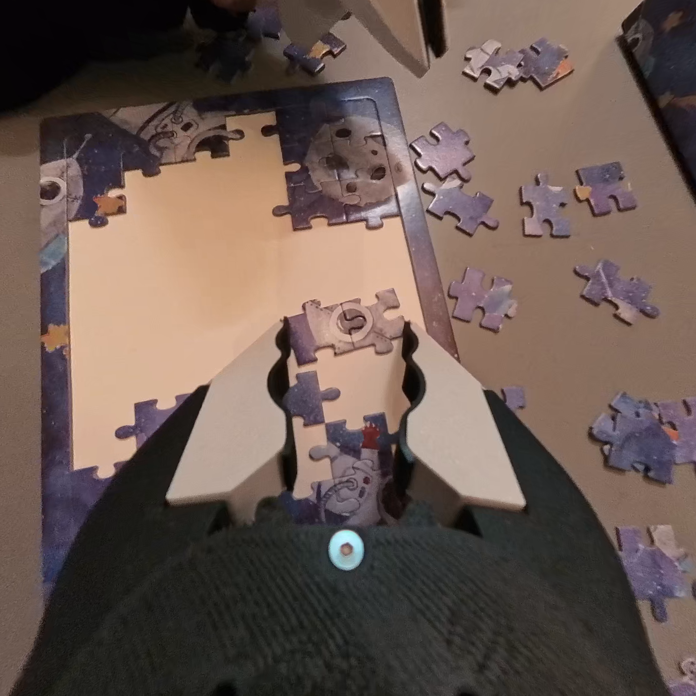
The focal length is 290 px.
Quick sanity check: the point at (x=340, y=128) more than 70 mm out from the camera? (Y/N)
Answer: Y
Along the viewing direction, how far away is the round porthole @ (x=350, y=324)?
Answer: The round porthole @ (x=350, y=324) appears at a camera distance of 159 mm.
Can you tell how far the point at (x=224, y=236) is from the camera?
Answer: The z-distance from the camera to the point at (x=224, y=236) is 166 mm.
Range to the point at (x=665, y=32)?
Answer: The point at (x=665, y=32) lies at roughly 176 mm from the camera.
